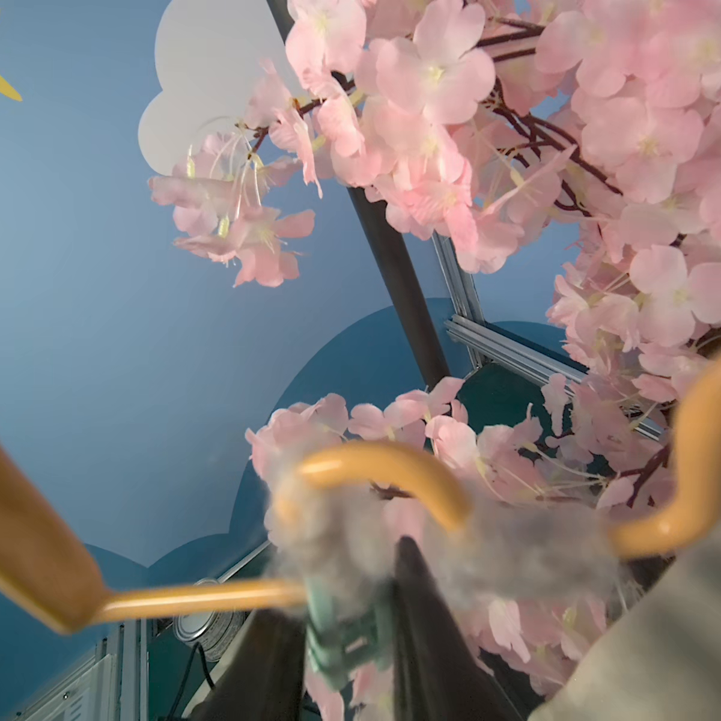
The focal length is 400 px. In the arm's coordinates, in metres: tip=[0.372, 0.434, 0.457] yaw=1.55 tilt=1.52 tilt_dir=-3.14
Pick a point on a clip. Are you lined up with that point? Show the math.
Clip: at (341, 637)
Where the gripper would land, going straight down: (344, 569)
Offset right in the image ≈ 0.003 m
Offset up in the image ≈ -0.018 m
Image right, in the arm's axes = (cos(yaw), sin(yaw)) = (cos(1.55), sin(1.55)) = (0.021, 1.000)
Image up, in the arm's axes = (-sin(yaw), cos(yaw)) = (-1.000, 0.021)
Move = offset right · image right + offset up · image up = 0.003 · (0.021, 1.000) + (-0.018) · (-1.000, 0.021) = (0.018, 0.003) m
Goal = tip + move = (0.372, 0.434) + (0.018, 0.003) = (0.390, 0.437) m
Length of the move = √(0.018² + 0.003²) = 0.018 m
Lined up (within 0.02 m)? 0.018 < 0.02, so yes
